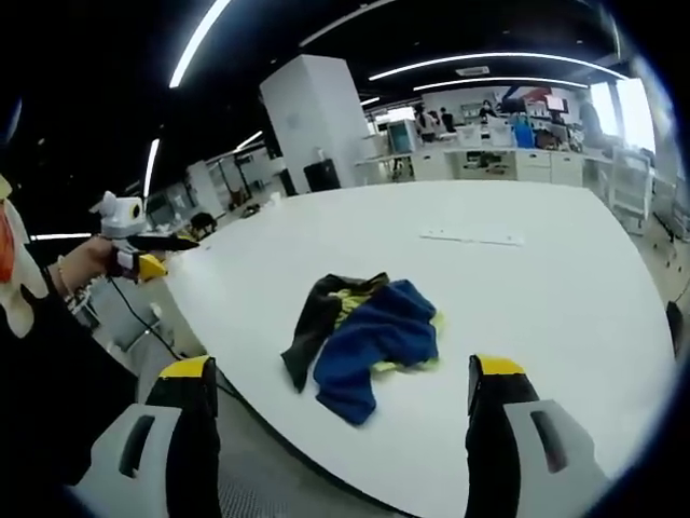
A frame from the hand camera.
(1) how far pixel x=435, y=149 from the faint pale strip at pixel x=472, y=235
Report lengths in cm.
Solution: Close to 203.6 cm.
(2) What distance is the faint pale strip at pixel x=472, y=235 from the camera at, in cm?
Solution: The faint pale strip at pixel x=472, y=235 sits about 53.4 cm away.
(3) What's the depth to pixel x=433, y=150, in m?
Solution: It's 2.064 m away.
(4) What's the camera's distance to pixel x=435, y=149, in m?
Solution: Somewhere near 2.101 m.
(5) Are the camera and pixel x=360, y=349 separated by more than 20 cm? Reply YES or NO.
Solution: YES
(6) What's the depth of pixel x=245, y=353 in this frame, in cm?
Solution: 41.2 cm or so.
